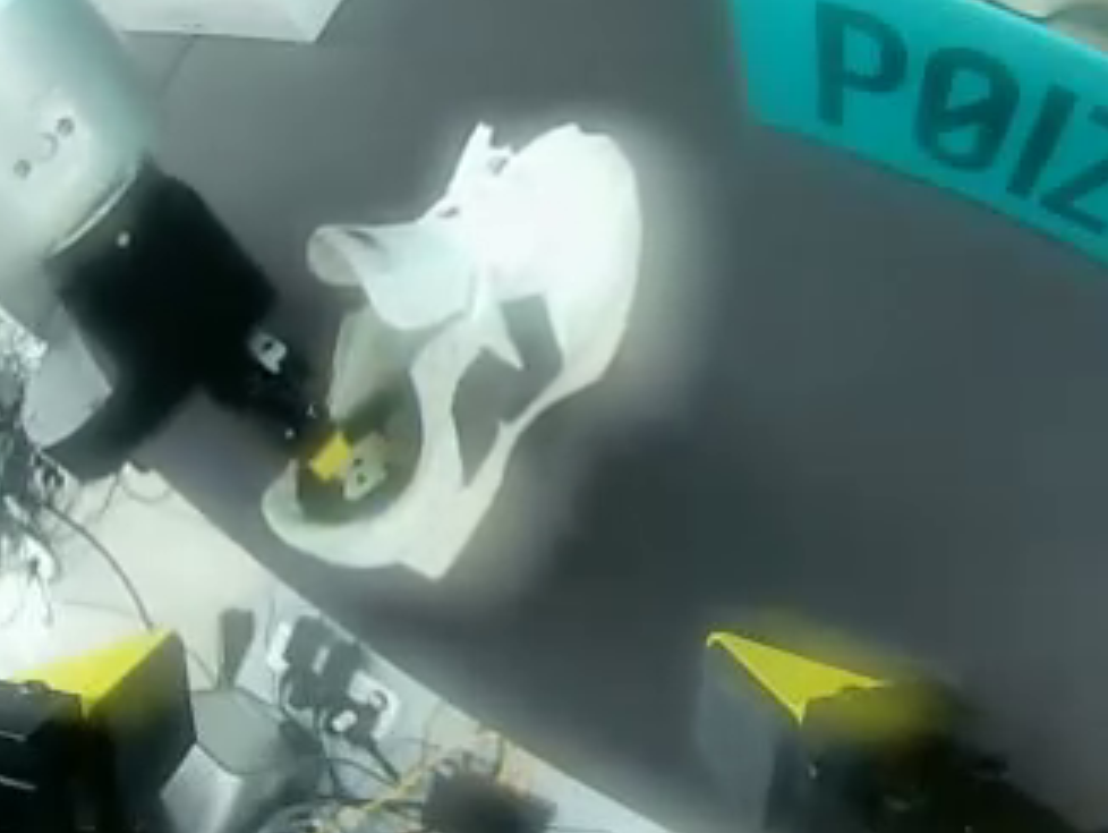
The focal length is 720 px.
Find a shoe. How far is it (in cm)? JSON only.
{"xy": [494, 307], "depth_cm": 35.8}
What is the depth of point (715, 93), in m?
0.418
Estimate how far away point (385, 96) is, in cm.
53.6
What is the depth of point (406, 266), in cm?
31.8
